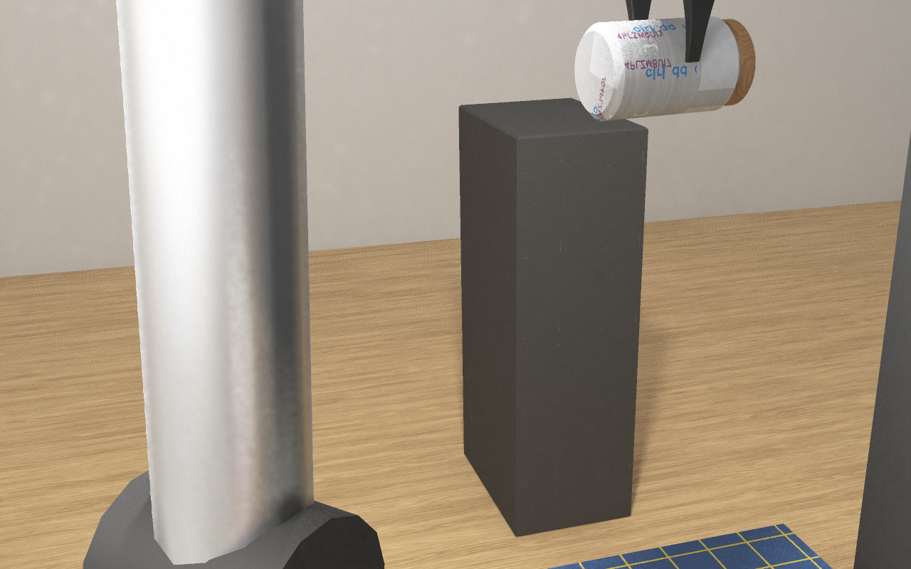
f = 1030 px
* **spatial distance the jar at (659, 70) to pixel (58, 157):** 10 ft
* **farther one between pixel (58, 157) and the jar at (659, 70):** Pixel (58, 157)
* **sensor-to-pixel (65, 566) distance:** 6 ft
